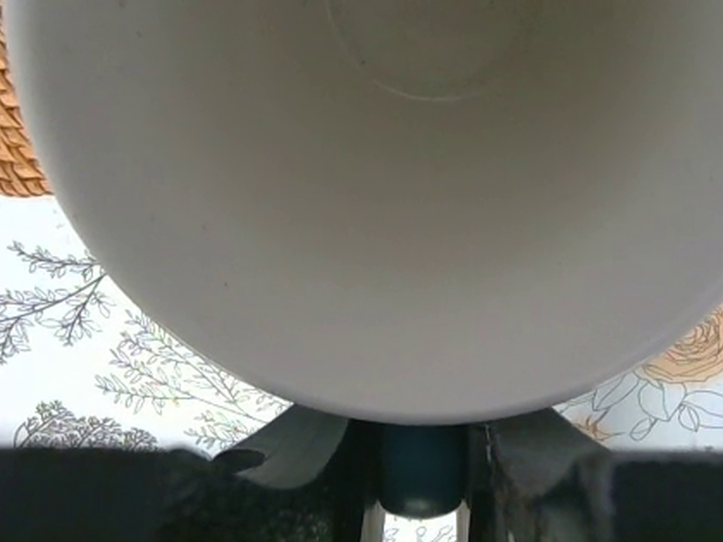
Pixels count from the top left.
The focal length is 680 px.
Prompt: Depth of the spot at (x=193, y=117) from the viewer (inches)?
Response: Its depth is about 3.7 in.

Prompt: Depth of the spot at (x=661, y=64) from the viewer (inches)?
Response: Its depth is about 3.4 in.

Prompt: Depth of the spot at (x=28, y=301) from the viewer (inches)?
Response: Its depth is about 8.9 in.

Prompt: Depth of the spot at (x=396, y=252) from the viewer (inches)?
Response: Its depth is about 3.9 in.

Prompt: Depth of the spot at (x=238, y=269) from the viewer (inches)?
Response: Its depth is about 3.4 in.

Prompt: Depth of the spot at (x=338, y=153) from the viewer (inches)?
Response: Its depth is about 4.7 in.

